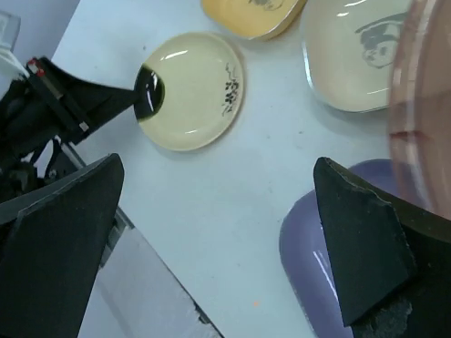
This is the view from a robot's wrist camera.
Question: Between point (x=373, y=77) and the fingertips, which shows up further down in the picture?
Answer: the fingertips

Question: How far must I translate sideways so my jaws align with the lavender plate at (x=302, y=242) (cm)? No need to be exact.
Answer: 7 to the right

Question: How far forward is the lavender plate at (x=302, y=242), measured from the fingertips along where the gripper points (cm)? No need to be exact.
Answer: 4

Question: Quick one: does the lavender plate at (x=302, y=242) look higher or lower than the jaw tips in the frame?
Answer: lower

